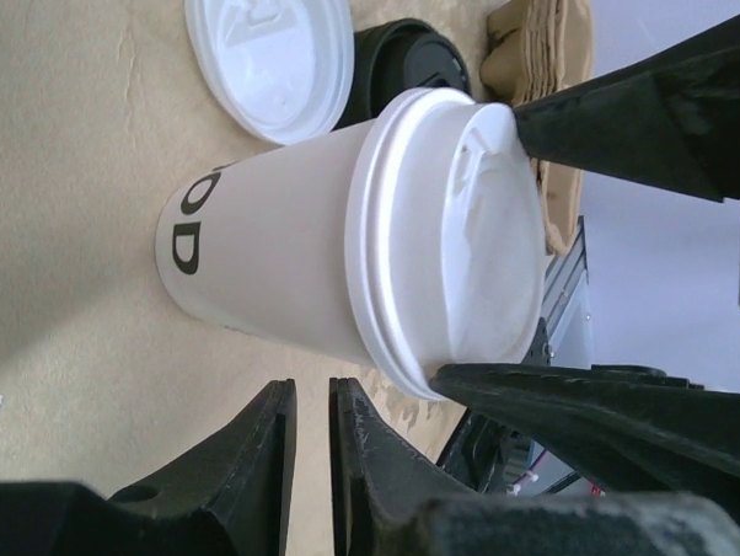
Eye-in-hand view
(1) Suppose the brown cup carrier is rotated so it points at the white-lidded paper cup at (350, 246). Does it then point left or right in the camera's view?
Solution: left
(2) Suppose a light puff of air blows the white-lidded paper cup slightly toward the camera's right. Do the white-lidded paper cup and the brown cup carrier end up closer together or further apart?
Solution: closer together
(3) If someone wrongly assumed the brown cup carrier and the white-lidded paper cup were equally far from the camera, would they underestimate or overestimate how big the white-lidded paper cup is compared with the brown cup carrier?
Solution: overestimate
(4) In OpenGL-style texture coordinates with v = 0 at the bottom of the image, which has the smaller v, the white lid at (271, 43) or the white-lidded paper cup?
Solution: the white-lidded paper cup
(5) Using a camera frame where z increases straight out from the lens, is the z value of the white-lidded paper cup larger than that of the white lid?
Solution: no
